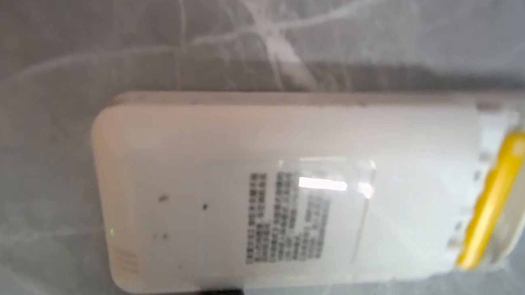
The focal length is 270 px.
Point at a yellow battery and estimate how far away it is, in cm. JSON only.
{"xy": [515, 147], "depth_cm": 7.0}
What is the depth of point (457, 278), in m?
0.106
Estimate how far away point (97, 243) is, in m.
0.088
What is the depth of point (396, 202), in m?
0.070
